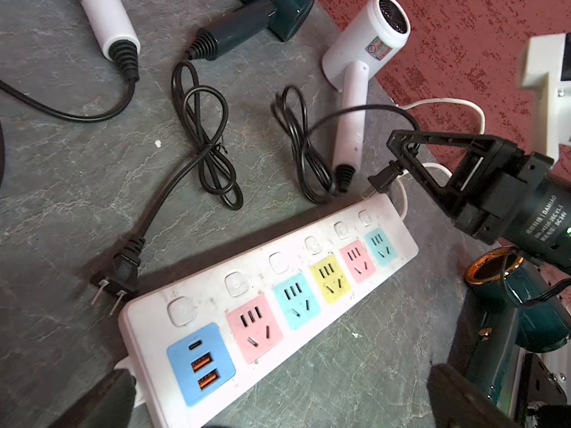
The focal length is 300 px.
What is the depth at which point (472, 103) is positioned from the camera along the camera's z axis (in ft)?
1.681

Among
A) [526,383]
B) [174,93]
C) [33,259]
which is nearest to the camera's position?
[33,259]

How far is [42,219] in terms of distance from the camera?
19.9 centimetres

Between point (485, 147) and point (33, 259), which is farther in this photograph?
point (485, 147)

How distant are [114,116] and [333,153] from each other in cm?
25.2

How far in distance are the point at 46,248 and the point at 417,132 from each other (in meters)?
0.288

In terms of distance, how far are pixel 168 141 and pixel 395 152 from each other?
204 mm

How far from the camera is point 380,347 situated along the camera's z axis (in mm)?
304

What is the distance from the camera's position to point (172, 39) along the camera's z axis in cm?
33.2

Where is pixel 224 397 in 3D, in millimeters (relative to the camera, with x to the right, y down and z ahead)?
(-37, 104, 186)

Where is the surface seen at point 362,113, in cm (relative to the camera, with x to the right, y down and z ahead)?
(9.9, -12.1, 39.3)

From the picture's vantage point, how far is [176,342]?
0.602 ft

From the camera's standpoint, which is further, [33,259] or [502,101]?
[502,101]

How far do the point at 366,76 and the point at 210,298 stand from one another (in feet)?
1.162

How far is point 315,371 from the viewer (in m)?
0.256

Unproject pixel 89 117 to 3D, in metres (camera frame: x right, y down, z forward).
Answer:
(-0.158, -0.073, 0.241)

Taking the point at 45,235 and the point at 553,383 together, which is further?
the point at 553,383

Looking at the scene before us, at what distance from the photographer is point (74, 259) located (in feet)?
0.653

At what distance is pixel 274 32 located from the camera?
1.473 feet

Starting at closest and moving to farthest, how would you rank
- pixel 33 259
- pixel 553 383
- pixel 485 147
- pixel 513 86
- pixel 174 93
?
pixel 33 259 → pixel 485 147 → pixel 174 93 → pixel 553 383 → pixel 513 86

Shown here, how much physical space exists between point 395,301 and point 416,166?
153 millimetres

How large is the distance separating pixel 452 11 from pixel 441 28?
1.04 inches

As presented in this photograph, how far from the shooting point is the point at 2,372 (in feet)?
0.527
